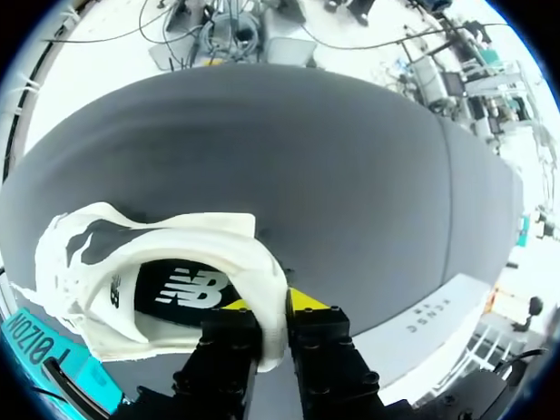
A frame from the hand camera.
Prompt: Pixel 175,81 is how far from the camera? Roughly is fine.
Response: Pixel 175,81 sits about 0.15 meters away.

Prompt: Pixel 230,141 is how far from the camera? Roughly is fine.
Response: Pixel 230,141 sits about 0.17 meters away.

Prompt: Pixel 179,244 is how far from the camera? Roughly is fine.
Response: Pixel 179,244 sits about 0.10 meters away.

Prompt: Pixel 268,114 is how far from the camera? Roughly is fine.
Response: Pixel 268,114 sits about 0.17 meters away.

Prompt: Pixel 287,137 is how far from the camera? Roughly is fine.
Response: Pixel 287,137 sits about 0.18 meters away.

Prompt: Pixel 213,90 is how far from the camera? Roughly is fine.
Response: Pixel 213,90 sits about 0.16 meters away.

